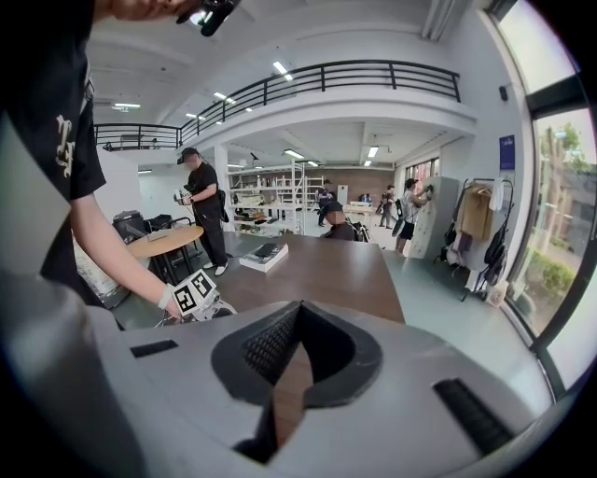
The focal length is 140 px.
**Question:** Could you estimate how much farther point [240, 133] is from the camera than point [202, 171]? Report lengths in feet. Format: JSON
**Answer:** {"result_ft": 3.8}

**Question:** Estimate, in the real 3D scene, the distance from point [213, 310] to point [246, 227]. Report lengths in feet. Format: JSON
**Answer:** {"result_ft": 13.1}

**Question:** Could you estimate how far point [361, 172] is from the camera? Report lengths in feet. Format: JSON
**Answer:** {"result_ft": 17.3}

